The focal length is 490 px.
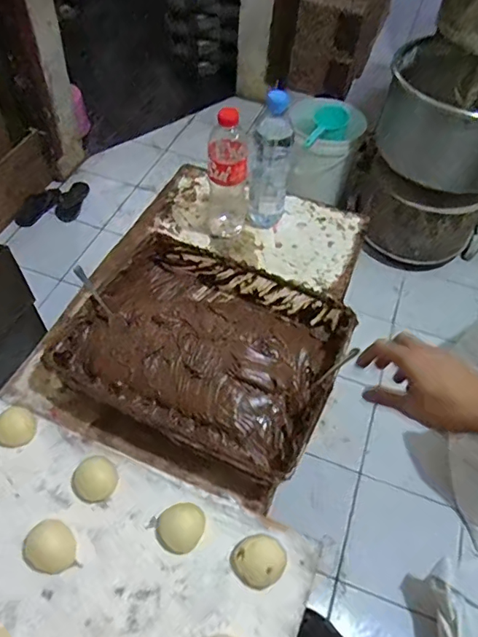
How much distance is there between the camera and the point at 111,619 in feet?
1.681

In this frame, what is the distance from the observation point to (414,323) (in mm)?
930

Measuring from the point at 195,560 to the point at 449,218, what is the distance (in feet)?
5.072

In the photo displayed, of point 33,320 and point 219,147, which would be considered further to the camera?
point 33,320

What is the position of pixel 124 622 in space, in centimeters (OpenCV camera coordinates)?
(-12.0, 31.8, 51.2)

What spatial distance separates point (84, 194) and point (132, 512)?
1.943 m

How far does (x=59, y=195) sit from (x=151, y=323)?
68.37 inches

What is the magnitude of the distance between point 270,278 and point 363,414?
248mm

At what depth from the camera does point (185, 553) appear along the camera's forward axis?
558 millimetres

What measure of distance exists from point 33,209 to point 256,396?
1.900 metres

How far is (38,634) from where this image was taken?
0.507 metres

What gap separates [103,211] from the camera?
2.204m

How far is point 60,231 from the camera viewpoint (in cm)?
214.9

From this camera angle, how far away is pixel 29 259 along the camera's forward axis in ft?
6.953

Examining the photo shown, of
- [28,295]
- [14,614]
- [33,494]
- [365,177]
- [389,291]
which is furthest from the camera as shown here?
[365,177]

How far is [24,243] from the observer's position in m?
2.149

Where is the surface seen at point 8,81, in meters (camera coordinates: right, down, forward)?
(-0.947, -0.971, 2.005)

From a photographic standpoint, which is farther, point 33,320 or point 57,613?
point 33,320

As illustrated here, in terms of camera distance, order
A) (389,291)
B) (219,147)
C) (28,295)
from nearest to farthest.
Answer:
1. (219,147)
2. (389,291)
3. (28,295)

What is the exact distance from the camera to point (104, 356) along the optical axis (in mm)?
700

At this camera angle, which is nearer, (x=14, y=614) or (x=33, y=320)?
(x=14, y=614)

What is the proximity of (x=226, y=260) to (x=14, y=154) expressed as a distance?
1.815m

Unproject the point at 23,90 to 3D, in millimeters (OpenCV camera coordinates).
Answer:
(-888, -942, 2013)
